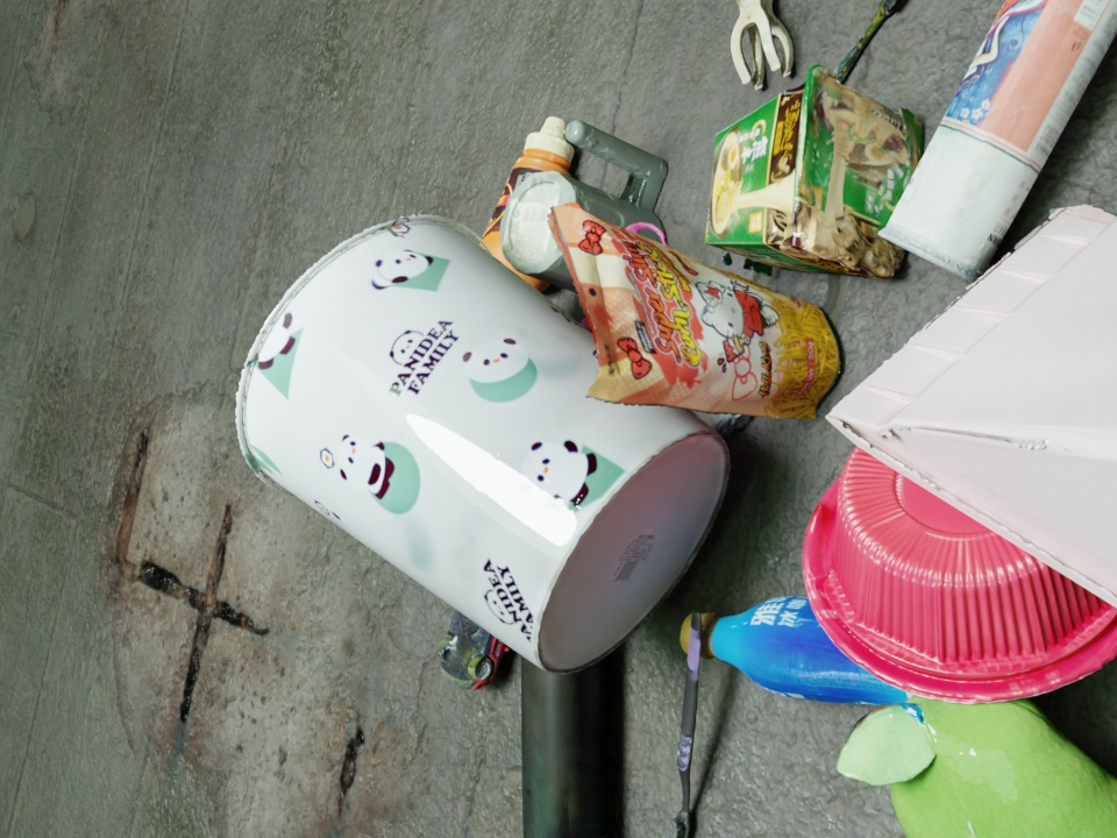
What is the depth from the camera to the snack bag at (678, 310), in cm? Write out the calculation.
Edges: (554, 238), (841, 360)
Real size across the view ≈ 19.7 cm
Apparent size = √((841 − 554)² + (360 − 238)²) = 312 px
Focal length ≈ 1070 px
Depth = focal length × real size ÷ apparent size = 1070 × 19.7 ÷ 312 = 67.6 cm
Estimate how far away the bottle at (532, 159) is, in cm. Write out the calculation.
Edges: (556, 116), (524, 280)
Real size across the view ≈ 14.0 cm
Apparent size = √((556 − 524)² + (280 − 116)²) = 167 px
Depth = focal length × real size ÷ apparent size = 1070 × 14.0 ÷ 167 = 89.7 cm
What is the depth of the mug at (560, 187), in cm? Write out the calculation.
Edges: (483, 236), (666, 236)
Real size across the view ≈ 14.0 cm
Apparent size = 666 − 483 = 183 px
Depth = focal length × real size ÷ apparent size = 1070 × 14.0 ÷ 183 = 81.9 cm
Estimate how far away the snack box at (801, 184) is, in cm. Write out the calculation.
Edges: (713, 160), (919, 160)
Real size across the view ≈ 13.7 cm
Apparent size = 919 − 713 = 206 px
Depth = focal length × real size ÷ apparent size = 1070 × 13.7 ÷ 206 = 71.2 cm
